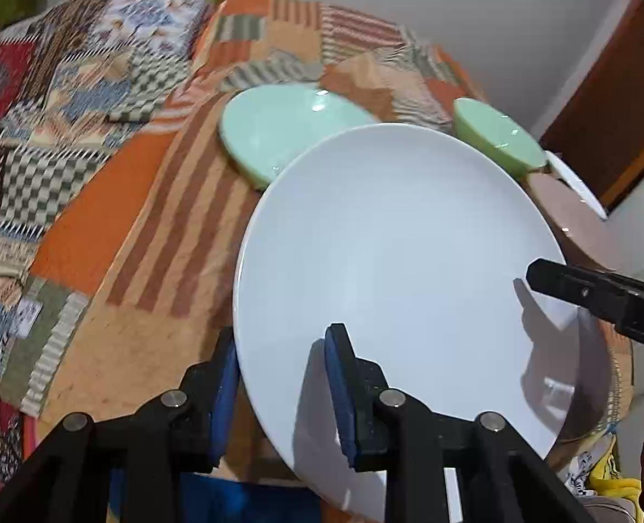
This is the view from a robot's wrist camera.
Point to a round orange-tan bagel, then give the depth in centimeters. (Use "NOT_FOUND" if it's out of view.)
NOT_FOUND

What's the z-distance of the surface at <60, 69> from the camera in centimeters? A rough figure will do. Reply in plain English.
It's roughly 38 centimeters from the lens.

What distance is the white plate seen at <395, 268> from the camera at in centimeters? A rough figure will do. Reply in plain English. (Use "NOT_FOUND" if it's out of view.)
It's roughly 15 centimeters from the lens.

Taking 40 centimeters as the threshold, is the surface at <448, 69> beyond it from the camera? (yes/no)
Yes

